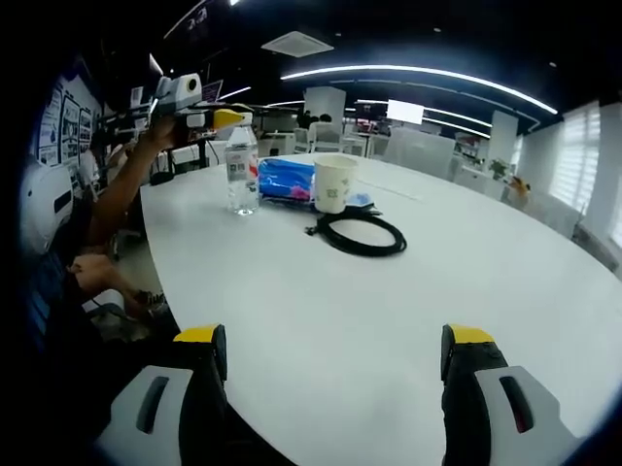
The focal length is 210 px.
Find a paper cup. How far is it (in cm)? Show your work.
Location: (335, 183)
Endpoints: (314, 183), (352, 183)
Apparent size = 352 − 314 = 38 px
True size ≈ 6.0 cm
Depth = focal length × true size ÷ apparent size = 210 × 6.0 ÷ 38 = 33.2 cm
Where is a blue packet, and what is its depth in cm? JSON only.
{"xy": [286, 181], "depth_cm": 38.1}
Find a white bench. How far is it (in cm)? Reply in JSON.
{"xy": [389, 312], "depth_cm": 19.2}
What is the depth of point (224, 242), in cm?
26.7
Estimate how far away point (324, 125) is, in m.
2.882
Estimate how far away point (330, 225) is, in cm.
33.7
